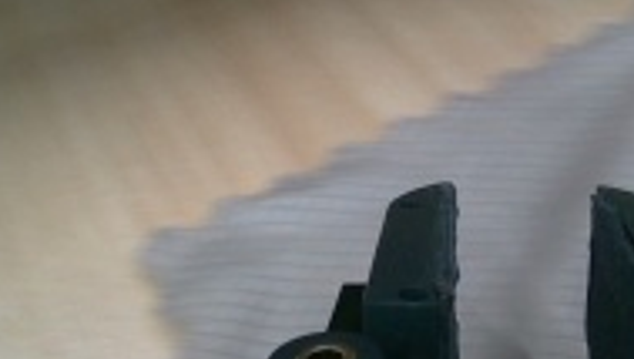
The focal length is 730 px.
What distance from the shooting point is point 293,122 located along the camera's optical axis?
0.563ft

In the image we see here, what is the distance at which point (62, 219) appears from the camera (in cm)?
16.9

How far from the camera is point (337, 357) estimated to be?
0.231 ft

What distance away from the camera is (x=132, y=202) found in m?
0.168

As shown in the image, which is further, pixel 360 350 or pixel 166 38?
pixel 166 38

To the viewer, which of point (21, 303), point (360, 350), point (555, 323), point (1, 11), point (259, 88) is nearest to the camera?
point (360, 350)

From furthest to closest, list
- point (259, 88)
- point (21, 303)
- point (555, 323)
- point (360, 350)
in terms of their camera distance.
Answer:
point (259, 88) → point (21, 303) → point (555, 323) → point (360, 350)

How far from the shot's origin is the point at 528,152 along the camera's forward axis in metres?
0.152

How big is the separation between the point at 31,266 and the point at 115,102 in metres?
0.045

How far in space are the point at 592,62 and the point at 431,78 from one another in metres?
0.038

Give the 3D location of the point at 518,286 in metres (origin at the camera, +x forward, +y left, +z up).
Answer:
(0.134, -0.038, -0.020)

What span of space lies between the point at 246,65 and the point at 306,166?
0.037 metres

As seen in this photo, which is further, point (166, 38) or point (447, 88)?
point (166, 38)

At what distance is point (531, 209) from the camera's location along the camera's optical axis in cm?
14.4

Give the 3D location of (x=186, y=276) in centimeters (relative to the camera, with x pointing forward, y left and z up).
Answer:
(15.3, 2.5, -2.0)

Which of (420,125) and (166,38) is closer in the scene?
(420,125)

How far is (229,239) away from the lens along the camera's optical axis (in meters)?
0.156

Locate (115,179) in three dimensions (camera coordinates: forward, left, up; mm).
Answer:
(173, 43, 0)

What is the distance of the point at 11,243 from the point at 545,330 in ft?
0.369

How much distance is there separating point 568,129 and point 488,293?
4.4 centimetres

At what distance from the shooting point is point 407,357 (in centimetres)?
7.2

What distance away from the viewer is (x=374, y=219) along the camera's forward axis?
15.1cm

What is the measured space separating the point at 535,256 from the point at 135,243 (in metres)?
0.082
